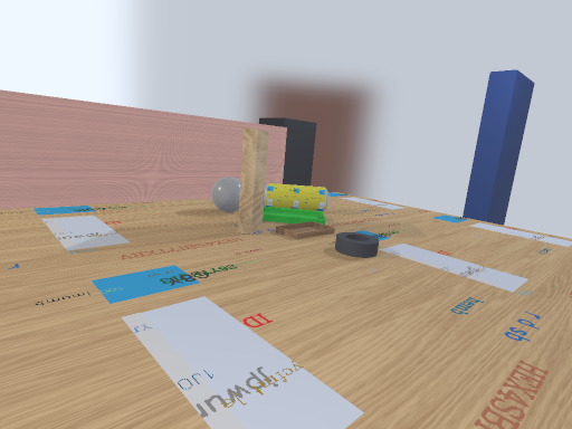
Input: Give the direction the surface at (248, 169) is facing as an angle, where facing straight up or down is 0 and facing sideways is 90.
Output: 90 deg
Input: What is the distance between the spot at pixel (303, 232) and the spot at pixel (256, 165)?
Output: 120 mm
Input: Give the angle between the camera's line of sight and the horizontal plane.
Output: 11 deg
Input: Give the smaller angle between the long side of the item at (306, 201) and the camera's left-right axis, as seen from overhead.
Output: 6 deg
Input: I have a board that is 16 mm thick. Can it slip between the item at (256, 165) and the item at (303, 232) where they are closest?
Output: Yep
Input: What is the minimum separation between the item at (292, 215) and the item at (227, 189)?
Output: 33 mm
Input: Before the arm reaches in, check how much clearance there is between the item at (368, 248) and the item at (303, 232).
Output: 49 mm
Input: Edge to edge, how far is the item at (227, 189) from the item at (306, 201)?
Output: 47 mm
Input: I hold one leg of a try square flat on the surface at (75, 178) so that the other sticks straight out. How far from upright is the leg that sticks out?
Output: 90 deg
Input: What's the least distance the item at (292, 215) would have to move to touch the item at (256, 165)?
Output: 7 mm
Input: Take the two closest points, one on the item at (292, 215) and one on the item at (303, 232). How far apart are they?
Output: 10 mm
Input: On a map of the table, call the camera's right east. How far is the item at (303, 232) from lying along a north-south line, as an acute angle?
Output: 47 deg
